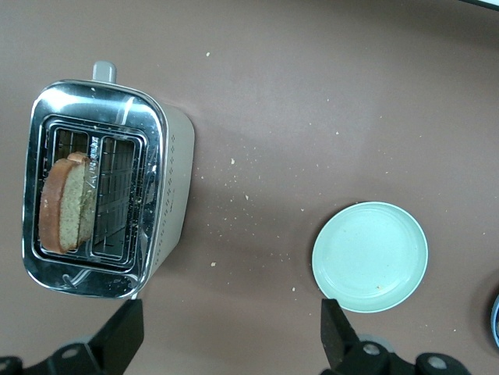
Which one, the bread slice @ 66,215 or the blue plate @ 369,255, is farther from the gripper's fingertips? The blue plate.
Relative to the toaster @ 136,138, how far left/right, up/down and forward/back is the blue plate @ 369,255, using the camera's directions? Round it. 13 inches right, 7 inches down and 8 inches forward.
